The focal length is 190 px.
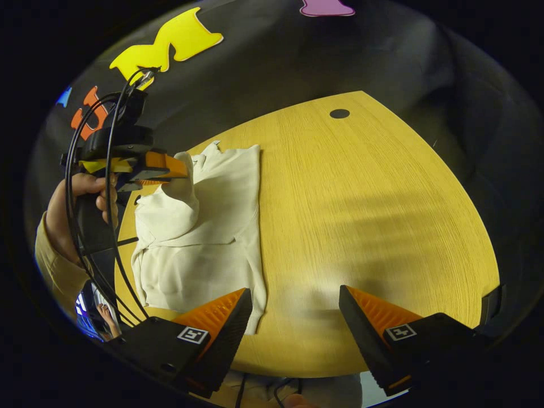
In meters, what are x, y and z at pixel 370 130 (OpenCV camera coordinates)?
(0.218, -0.195, 0.338)

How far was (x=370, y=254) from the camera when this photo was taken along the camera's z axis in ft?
0.717

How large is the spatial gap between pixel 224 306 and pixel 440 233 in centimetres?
29.2

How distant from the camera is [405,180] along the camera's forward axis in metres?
0.248

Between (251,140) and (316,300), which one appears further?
(251,140)

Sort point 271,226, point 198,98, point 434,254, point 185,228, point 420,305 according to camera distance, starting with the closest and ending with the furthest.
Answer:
point 420,305 < point 434,254 < point 271,226 < point 185,228 < point 198,98

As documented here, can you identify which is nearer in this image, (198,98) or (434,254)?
(434,254)

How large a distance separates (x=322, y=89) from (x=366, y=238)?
21.12 inches

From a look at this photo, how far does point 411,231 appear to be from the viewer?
0.206 m

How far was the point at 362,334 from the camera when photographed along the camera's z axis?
0.230 feet

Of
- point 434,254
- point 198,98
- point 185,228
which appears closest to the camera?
point 434,254

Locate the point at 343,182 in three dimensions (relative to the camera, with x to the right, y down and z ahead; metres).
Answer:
(0.123, -0.043, 0.299)

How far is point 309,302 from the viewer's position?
0.717 feet

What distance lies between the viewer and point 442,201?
0.198m

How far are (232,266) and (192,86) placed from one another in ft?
1.905

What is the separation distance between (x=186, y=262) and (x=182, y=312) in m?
0.127

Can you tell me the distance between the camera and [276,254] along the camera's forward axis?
28.2 cm

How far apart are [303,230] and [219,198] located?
0.208 metres

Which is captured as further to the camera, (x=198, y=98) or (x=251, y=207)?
(x=198, y=98)

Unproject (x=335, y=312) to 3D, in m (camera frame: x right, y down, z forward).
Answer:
(0.082, 0.168, 0.196)

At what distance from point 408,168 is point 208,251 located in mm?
412

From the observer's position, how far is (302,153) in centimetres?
37.8

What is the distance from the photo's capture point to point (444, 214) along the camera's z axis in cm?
18.8
